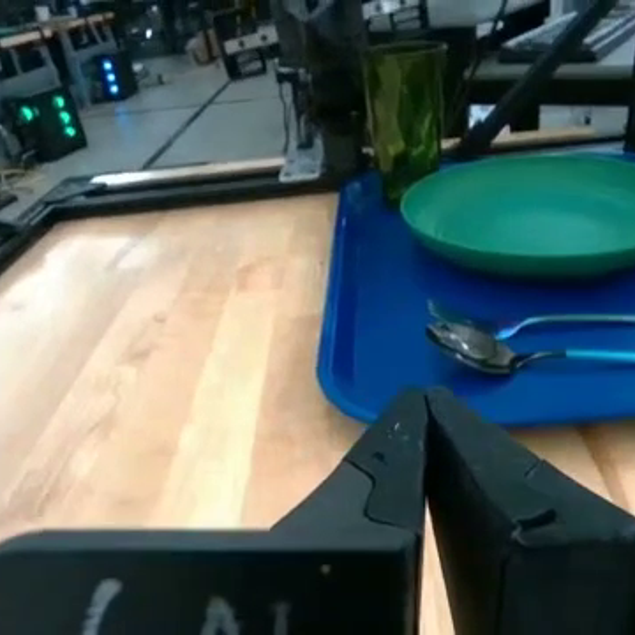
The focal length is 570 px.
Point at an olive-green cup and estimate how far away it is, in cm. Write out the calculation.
Pixel: (406, 64)
Opposite edges: (369, 122), (441, 122)
Size in pixels = 441 − 369 = 72 px
True size ≈ 7.5 cm
Distance from the camera = focal length × true size / size in pixels = 570 × 7.5 / 72 = 59.4 cm
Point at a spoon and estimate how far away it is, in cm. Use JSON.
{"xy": [471, 346], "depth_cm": 36.3}
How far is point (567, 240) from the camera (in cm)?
51.5
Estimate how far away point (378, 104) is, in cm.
57.7
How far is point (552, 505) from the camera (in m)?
0.06
